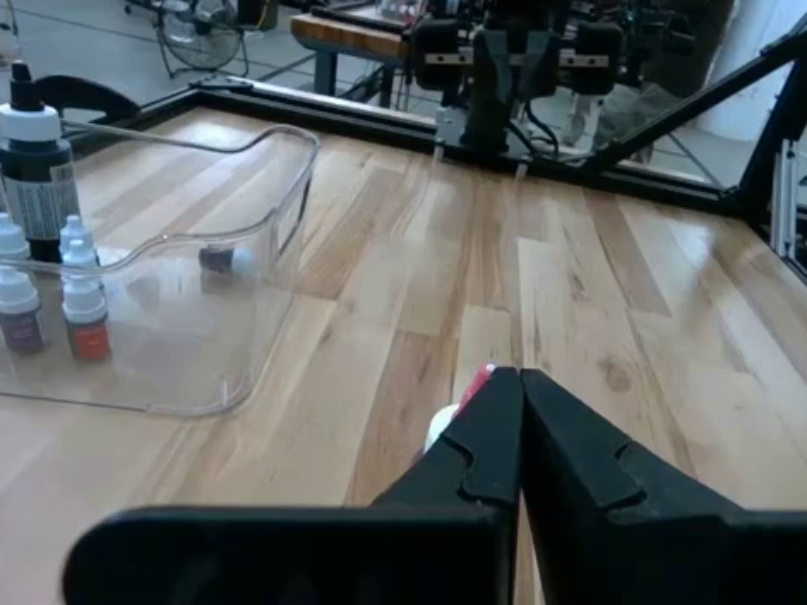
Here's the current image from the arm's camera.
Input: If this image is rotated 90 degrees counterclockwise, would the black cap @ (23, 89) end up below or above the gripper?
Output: below
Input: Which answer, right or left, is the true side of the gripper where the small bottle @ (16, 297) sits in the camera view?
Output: left
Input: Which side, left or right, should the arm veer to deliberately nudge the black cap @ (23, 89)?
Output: left
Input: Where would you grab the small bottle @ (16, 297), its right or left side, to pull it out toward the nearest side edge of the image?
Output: left
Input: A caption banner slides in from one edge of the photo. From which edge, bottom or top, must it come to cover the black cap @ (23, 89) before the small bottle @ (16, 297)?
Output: top
